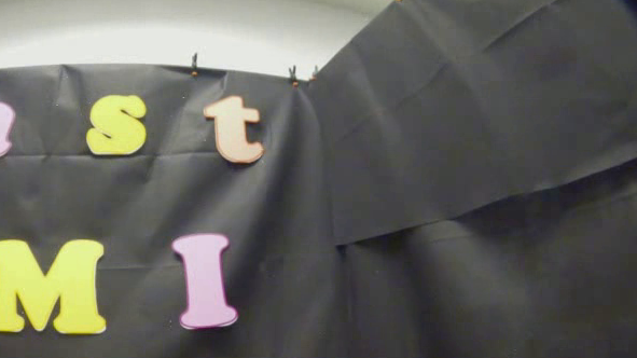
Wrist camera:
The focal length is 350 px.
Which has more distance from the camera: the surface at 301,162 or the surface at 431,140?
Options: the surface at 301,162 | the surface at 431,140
the surface at 301,162

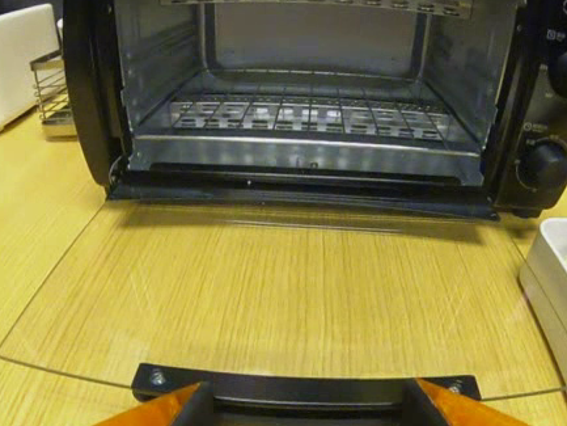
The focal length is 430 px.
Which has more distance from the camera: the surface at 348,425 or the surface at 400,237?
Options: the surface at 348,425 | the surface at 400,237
the surface at 400,237

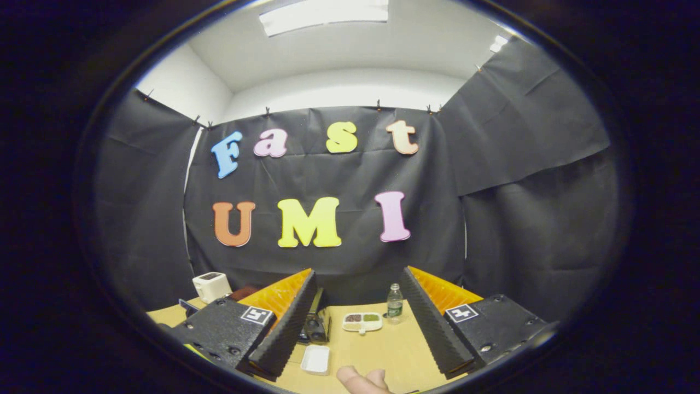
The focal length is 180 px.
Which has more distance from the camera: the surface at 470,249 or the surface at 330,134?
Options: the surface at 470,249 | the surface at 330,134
the surface at 330,134

